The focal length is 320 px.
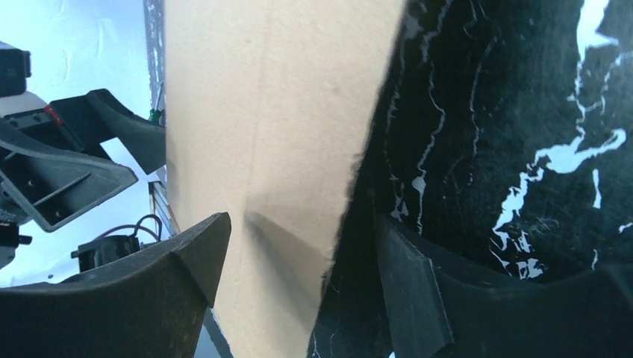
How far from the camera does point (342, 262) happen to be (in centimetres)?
20.1

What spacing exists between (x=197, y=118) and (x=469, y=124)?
0.159 metres

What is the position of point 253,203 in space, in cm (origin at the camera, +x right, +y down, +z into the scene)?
(-3.0, 1.0, 15.4)

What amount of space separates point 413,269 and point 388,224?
0.032 meters

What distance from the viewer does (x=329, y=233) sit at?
11.2 cm

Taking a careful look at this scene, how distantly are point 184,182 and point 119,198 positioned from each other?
63.4 cm

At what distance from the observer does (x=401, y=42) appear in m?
0.146

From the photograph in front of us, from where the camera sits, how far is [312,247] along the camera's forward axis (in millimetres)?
122

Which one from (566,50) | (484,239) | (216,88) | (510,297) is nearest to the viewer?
(510,297)

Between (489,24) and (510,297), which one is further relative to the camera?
(489,24)

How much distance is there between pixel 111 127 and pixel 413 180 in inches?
12.61

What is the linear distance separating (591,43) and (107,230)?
904 mm

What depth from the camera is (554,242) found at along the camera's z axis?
0.346 ft

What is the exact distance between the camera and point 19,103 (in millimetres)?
286

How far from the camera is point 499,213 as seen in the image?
119 mm

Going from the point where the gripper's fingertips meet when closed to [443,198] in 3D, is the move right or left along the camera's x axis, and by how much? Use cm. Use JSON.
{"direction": "right", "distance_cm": 6.2}

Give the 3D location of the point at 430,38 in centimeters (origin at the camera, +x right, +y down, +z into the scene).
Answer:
(4.7, -6.0, 13.5)

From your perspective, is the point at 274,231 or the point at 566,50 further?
the point at 274,231

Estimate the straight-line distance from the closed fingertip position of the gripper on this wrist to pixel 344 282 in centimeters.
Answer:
7.3

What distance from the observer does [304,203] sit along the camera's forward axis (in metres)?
0.121

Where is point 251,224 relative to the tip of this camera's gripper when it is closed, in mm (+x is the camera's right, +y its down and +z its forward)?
(-25, 3, 10)

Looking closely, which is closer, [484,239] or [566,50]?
[566,50]

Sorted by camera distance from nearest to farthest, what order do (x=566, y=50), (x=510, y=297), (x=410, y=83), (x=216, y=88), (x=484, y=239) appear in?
(x=510, y=297) → (x=566, y=50) → (x=484, y=239) → (x=410, y=83) → (x=216, y=88)

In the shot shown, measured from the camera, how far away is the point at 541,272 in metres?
0.109

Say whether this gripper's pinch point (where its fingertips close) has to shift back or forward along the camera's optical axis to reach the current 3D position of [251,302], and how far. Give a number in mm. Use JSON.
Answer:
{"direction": "forward", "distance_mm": 22}

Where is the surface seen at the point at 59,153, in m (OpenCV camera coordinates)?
(-0.194, -0.022, 0.241)

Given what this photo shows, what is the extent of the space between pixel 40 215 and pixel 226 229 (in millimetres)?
198
